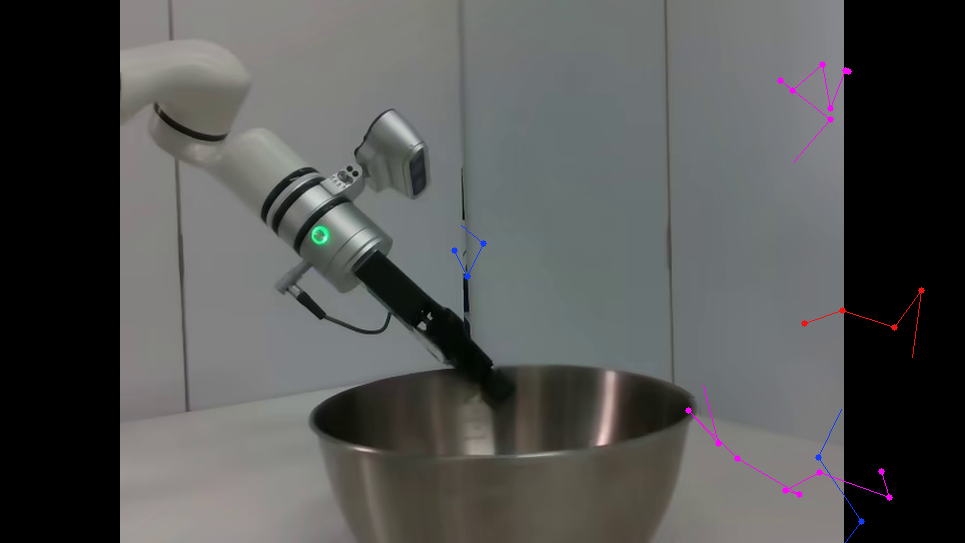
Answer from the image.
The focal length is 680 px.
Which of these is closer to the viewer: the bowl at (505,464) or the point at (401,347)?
The bowl at (505,464)
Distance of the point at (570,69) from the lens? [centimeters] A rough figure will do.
~87cm
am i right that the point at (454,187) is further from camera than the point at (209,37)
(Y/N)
Y
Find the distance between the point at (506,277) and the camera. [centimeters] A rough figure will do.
~100cm
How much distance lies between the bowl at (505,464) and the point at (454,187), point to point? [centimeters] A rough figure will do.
~79cm
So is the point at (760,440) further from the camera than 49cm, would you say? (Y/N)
Y
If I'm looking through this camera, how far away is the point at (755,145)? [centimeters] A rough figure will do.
~66cm
